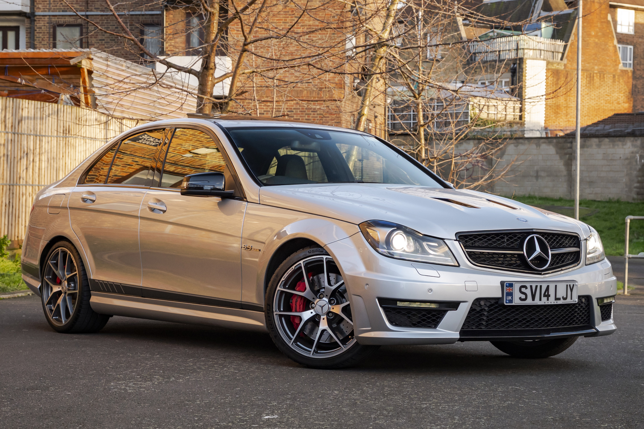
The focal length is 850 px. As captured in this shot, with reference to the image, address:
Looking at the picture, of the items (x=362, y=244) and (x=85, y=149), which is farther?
(x=85, y=149)

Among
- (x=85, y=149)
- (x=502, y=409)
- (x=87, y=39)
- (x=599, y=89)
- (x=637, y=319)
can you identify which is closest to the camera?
(x=502, y=409)

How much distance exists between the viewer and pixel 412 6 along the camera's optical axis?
44.3 ft

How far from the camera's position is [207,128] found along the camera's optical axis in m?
6.25

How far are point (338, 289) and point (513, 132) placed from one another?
41648 millimetres

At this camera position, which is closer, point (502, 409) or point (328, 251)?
point (502, 409)

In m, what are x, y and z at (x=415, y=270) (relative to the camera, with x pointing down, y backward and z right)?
(0.31, -4.74, 0.52)

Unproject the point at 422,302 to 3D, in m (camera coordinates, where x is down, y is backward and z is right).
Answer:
(0.49, -4.75, 0.56)

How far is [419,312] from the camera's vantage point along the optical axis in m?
4.82

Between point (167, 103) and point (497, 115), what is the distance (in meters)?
29.5

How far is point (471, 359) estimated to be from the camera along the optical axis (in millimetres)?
5801

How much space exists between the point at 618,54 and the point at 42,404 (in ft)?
197

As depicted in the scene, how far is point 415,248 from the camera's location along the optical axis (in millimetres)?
4809

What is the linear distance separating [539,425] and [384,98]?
13.5 meters

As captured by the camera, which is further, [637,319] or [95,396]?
[637,319]

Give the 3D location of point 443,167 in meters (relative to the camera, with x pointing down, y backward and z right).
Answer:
(-1.58, -28.50, 4.07)

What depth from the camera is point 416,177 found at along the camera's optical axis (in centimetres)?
648

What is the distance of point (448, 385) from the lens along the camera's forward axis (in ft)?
15.5

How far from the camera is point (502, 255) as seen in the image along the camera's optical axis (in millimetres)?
4949

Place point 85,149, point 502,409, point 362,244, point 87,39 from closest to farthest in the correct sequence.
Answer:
1. point 502,409
2. point 362,244
3. point 85,149
4. point 87,39

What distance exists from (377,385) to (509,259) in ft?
3.53

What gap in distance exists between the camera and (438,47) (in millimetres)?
13477

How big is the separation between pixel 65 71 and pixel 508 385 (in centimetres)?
1526
